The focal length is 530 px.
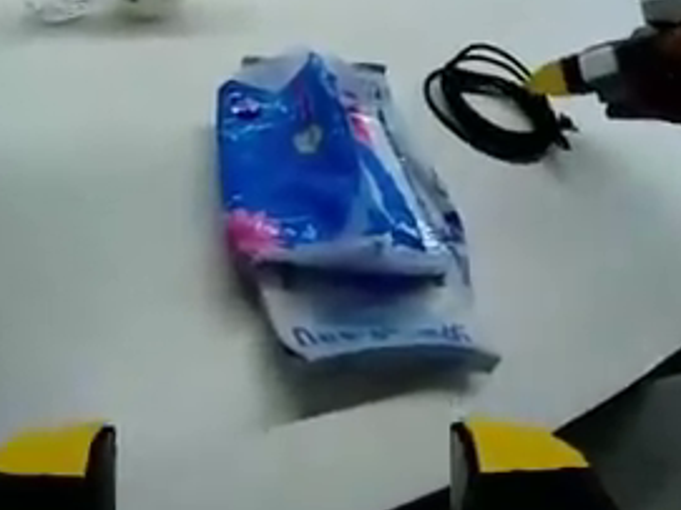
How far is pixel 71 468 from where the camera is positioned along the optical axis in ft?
0.294

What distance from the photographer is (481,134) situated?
364mm

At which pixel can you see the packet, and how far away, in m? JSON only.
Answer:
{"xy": [337, 199], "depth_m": 0.245}

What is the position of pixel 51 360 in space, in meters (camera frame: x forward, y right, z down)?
(0.188, -0.114, 0.045)

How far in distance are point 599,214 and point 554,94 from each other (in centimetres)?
10.0

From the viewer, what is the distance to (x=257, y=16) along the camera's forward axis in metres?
0.385

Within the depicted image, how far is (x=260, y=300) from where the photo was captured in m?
0.238

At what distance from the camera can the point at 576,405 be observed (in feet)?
0.847

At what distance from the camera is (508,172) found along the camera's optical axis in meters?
0.360

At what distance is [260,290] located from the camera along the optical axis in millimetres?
229

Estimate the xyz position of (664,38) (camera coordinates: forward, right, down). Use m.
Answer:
(0.297, 0.230, -0.140)

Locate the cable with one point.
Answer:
[493,101]

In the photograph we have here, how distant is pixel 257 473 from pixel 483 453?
118 millimetres

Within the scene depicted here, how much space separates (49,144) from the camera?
0.249 metres

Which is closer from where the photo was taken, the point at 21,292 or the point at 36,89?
the point at 21,292

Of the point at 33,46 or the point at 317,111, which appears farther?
the point at 33,46

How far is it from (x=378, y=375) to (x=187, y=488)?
97mm

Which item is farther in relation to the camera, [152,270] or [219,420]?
[152,270]

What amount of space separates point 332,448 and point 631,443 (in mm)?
165
